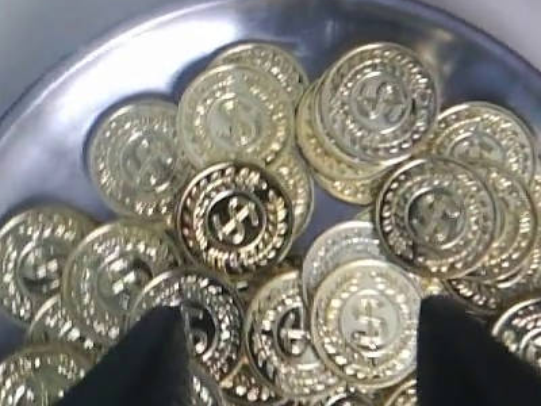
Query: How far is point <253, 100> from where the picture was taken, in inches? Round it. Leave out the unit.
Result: 8
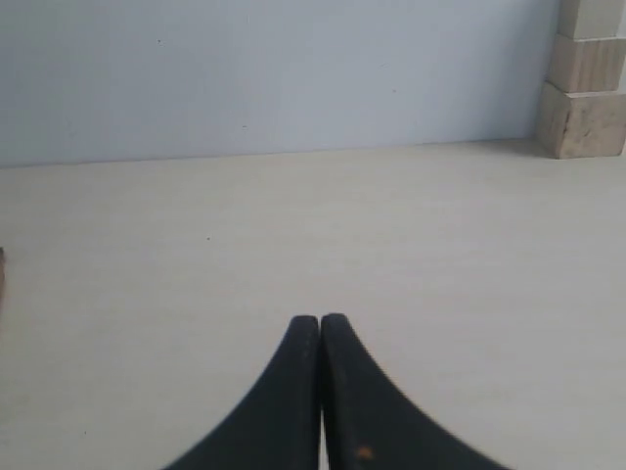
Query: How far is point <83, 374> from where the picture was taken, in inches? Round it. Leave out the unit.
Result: 14
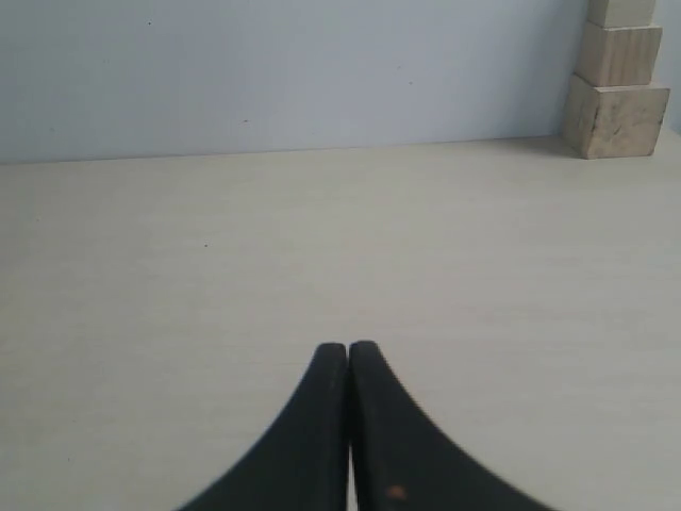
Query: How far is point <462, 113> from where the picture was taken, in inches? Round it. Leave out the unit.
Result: 26
